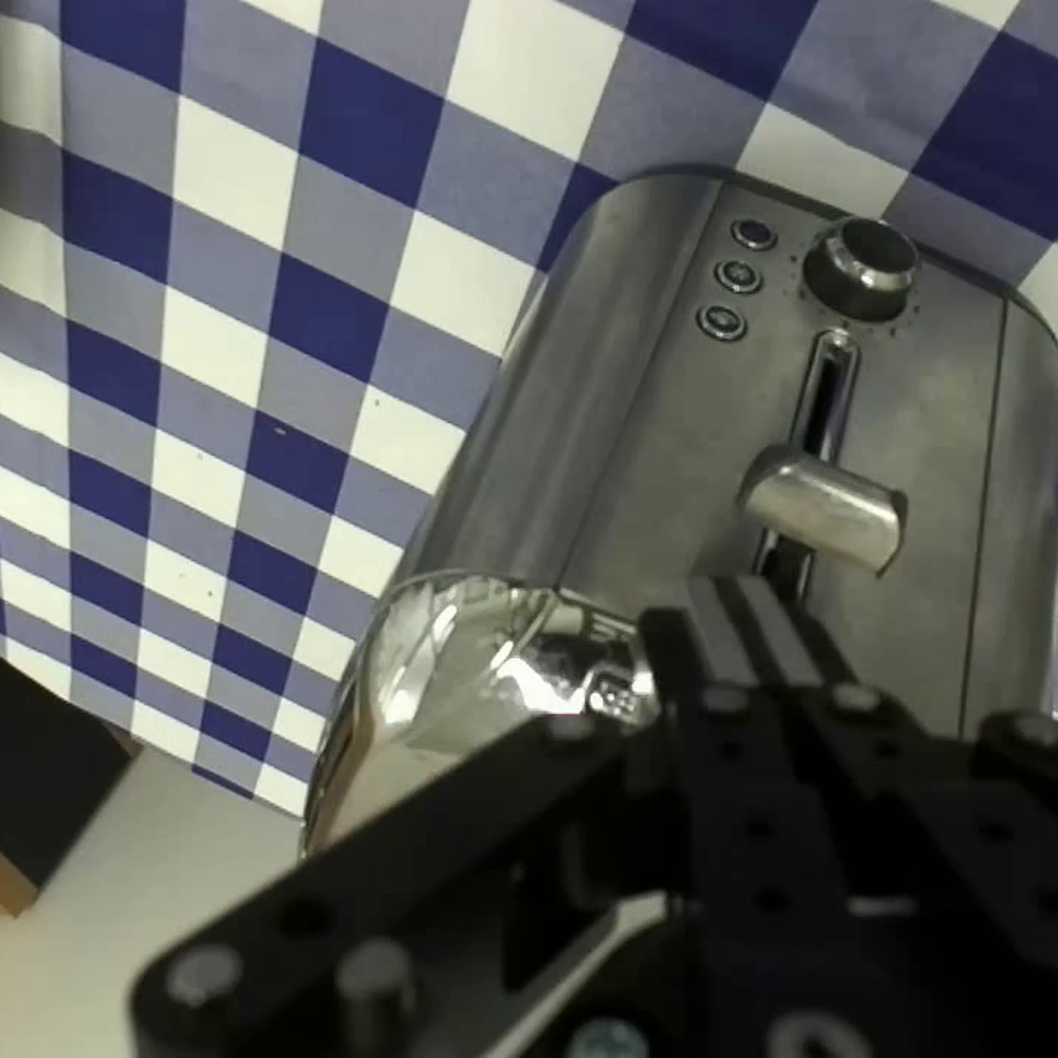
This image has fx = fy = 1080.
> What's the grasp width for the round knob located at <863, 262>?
2.6 cm
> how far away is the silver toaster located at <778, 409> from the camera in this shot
24.5 cm
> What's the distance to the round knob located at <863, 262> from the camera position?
26.4 cm
